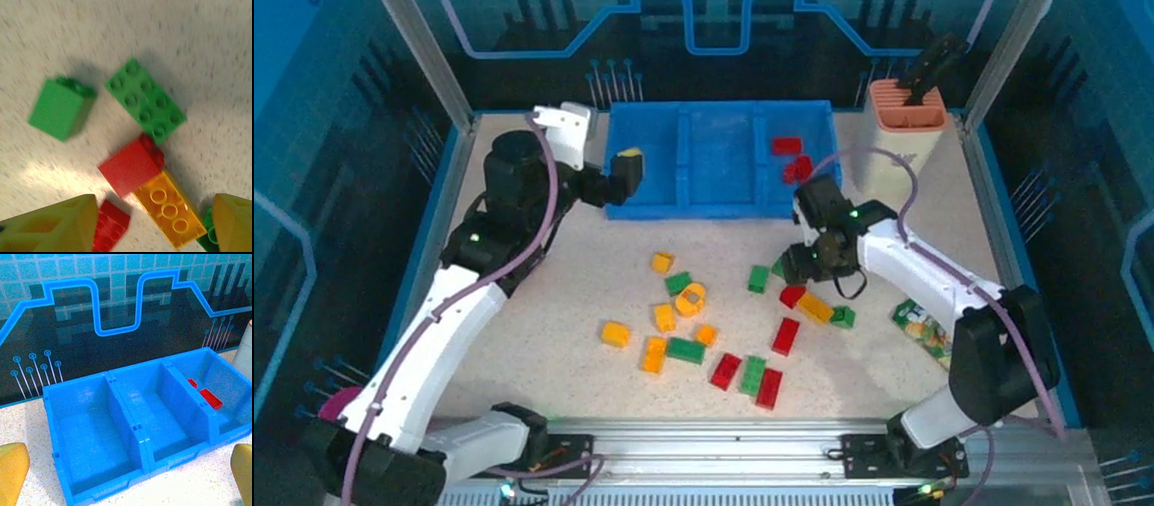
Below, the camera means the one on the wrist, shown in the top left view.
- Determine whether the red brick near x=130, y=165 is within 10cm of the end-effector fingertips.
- yes
